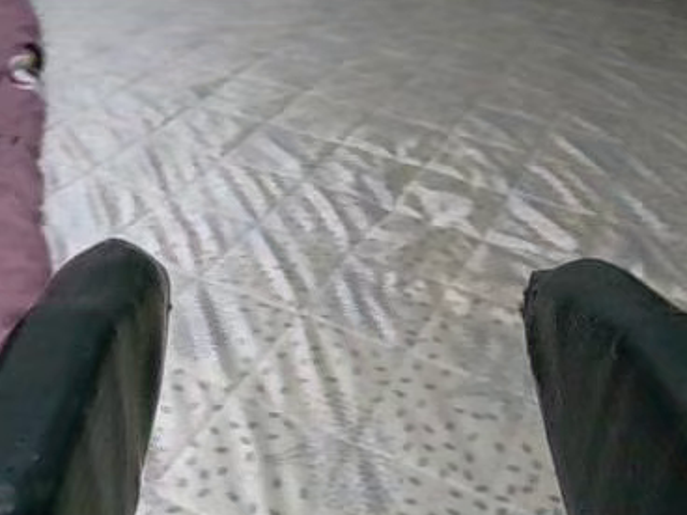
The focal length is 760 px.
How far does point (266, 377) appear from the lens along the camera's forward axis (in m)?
0.56

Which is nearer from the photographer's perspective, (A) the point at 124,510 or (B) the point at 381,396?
(A) the point at 124,510

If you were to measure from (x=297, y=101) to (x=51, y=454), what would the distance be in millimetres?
884

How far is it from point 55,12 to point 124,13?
0.321ft

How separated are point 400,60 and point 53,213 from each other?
558 millimetres

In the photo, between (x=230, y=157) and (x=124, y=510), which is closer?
(x=124, y=510)

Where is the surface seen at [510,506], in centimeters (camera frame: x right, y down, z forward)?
(10.7, 16.1, 50.0)

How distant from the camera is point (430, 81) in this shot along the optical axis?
3.298 feet

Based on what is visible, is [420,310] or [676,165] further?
[676,165]

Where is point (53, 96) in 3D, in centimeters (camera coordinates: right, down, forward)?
(-33.8, -18.8, 85.7)

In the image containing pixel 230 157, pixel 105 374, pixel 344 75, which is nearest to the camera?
pixel 105 374

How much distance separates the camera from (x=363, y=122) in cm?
89.2

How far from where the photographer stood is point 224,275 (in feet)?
2.12

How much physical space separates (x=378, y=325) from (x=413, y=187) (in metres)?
0.22

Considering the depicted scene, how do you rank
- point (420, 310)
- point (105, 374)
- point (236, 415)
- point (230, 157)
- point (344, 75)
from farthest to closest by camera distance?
1. point (344, 75)
2. point (230, 157)
3. point (420, 310)
4. point (236, 415)
5. point (105, 374)

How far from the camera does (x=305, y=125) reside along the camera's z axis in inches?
34.20

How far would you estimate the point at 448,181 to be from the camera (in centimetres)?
80.7

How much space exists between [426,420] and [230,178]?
0.34m

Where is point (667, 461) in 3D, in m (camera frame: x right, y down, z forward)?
(0.029, 0.018, 0.070)

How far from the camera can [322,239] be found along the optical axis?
2.296 ft

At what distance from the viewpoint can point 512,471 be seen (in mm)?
521

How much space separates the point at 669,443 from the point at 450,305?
0.58 meters

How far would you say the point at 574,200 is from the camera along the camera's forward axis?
31.81 inches
